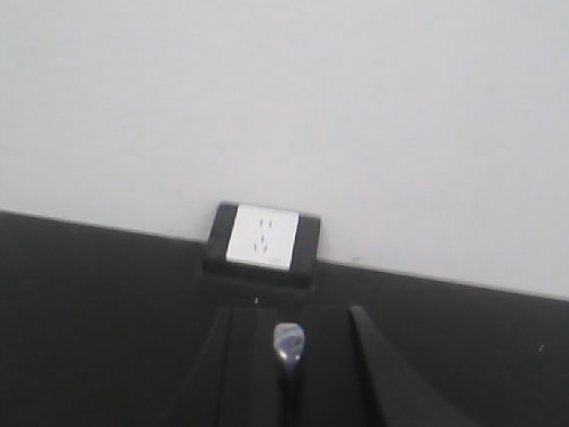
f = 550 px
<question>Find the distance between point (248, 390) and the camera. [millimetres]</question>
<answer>approximately 92 mm</answer>
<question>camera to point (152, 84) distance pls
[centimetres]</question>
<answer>approximately 73.0 cm</answer>
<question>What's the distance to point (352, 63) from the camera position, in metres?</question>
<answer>approximately 0.685 m</answer>
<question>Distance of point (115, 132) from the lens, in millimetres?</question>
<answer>approximately 765 mm</answer>
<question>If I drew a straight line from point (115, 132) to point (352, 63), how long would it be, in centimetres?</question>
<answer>approximately 33.8 cm</answer>
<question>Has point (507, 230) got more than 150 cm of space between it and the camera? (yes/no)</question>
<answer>no</answer>
